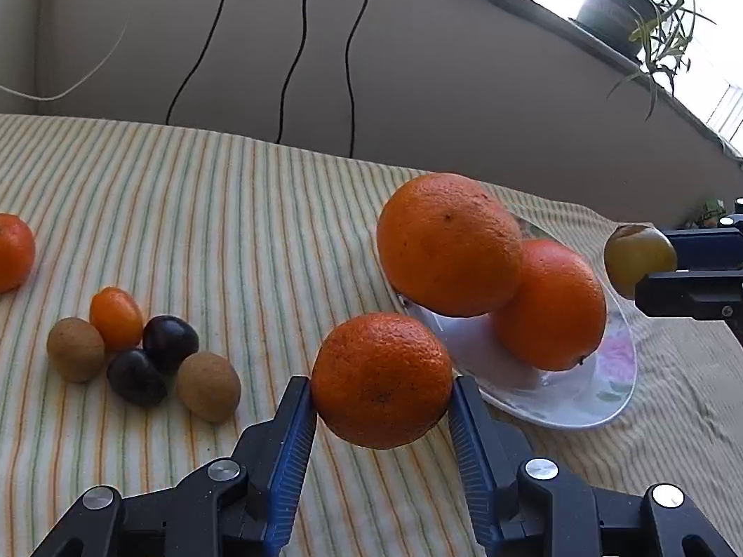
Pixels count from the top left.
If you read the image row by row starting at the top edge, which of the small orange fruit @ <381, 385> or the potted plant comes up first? the potted plant
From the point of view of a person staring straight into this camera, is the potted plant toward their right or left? left
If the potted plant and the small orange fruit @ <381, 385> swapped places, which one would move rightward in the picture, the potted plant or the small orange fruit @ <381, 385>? the small orange fruit
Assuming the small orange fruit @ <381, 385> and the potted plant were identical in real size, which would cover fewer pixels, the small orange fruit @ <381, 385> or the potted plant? the potted plant
